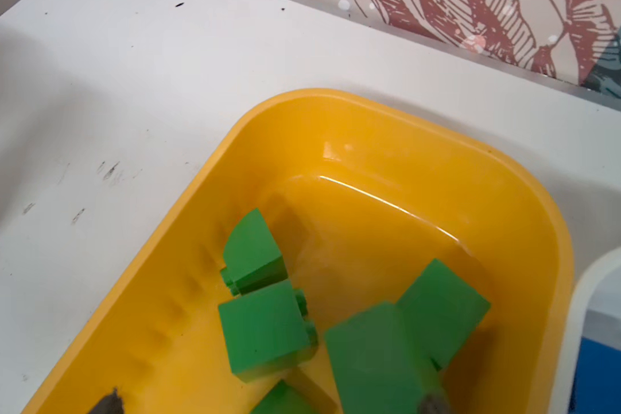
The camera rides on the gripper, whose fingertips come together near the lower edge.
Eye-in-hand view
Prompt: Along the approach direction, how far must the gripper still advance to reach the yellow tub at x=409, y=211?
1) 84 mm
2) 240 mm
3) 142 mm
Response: 3) 142 mm

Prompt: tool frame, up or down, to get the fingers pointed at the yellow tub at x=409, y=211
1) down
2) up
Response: 1) down

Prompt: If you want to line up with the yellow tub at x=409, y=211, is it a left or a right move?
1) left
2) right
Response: 2) right

